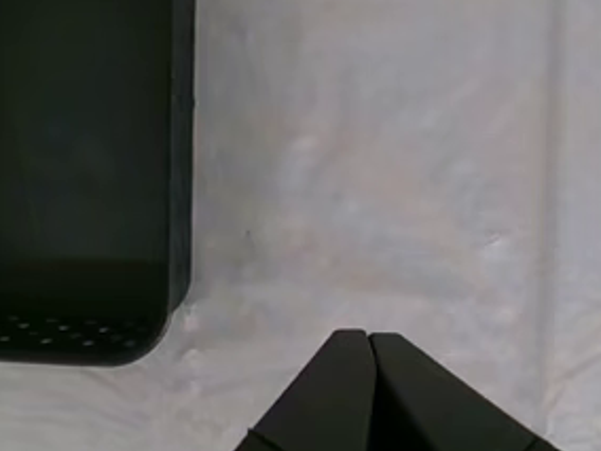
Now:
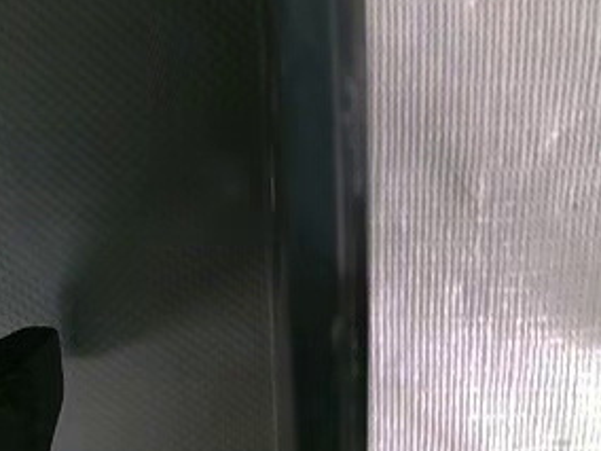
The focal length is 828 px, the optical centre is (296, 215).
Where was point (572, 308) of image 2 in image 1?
[279, 80]
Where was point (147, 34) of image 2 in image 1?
out of view
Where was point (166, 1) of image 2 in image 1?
out of view
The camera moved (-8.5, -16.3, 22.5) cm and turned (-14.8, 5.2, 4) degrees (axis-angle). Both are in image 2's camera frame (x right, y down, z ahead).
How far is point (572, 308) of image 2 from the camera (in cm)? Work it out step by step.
Same point in image 1: (279, 80)
Lens distortion: small
With the camera's turn undone = (279, 80) rotated by (14.8, -5.2, -4) degrees = (180, -152)
Parallax in y = -152 - 308 = -460 px
Pixels from centre = -152 - 215 = -367 px
Depth = (focal length × move down - pixels from centre × move ahead) / parallax = (828 × (-16.3) - (-367) × 22.5) / (-460) = (-13496.4 - (-8257.5)) / (-460) = -5238.9 / (-460) = 11.4 cm
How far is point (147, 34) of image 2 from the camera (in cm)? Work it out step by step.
Same point in image 1: out of view, so can't triangulate
Depth by eye ≈ 10.0 cm
